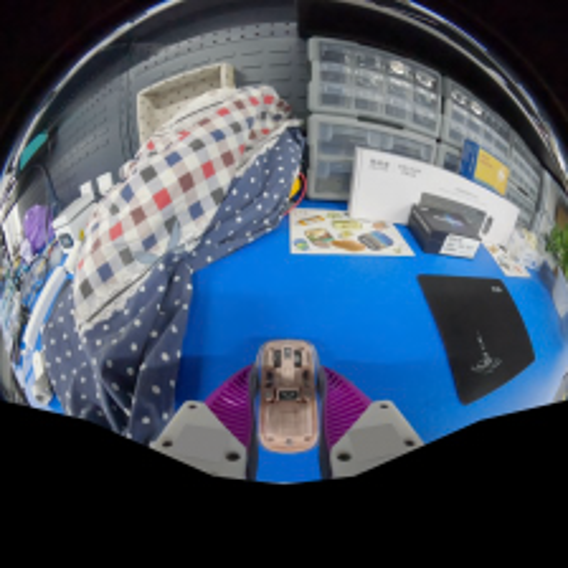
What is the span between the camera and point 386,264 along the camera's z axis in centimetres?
31.5

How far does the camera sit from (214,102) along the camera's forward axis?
29.1 cm

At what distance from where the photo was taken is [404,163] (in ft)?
1.035

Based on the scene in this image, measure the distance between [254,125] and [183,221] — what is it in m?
0.255

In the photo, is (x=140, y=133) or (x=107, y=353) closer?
(x=107, y=353)

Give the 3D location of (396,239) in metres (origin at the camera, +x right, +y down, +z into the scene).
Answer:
(0.206, -0.080, 0.365)

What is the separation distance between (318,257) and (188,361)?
228 millimetres

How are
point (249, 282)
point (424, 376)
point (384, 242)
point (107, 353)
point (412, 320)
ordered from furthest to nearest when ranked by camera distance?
point (384, 242) > point (249, 282) > point (412, 320) > point (424, 376) > point (107, 353)

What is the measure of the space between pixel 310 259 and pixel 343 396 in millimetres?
235

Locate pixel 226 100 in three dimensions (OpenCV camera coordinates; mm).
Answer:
(-97, -310, 266)

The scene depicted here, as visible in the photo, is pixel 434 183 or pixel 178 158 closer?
pixel 178 158

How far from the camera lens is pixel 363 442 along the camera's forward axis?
67 millimetres

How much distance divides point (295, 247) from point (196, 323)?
0.188m

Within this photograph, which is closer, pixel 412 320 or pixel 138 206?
pixel 138 206

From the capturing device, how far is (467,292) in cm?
26.8

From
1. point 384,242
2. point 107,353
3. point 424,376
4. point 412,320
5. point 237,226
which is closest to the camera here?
point 107,353

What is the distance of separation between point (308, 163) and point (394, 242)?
0.232m

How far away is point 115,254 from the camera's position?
0.210 m

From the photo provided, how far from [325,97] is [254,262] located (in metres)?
0.338

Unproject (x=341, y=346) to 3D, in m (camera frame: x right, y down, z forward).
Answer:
(0.060, 0.066, 0.223)

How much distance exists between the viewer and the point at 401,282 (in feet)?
0.946

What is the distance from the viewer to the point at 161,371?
168mm

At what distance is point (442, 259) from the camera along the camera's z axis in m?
0.328
